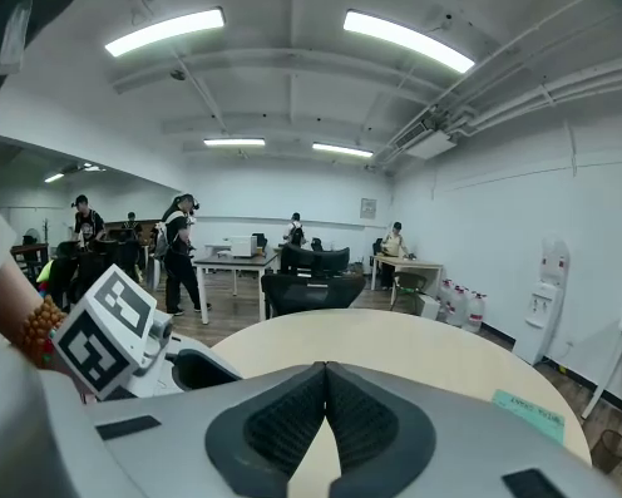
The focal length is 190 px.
### What's the depth of point column 370, row 243 in this frame?
Approx. 5.16 meters.

### What distance is point column 331, row 187 from the camera at?
Approx. 4.93 meters.

### Estimate the camera's range to point column 223, row 167.
Approx. 4.68 meters.

### I want to know how far point column 370, row 243 is from point column 221, row 279.
Approx. 3.95 meters.

### Calculate the distance from point column 255, row 341 to point column 331, row 187.
Approx. 4.84 meters.

### Is point column 444, row 381 further away from the camera than point column 316, row 355? (Y/N)
N.

### Depth of point column 255, row 341 from the viewer?
Approx. 0.55 meters.

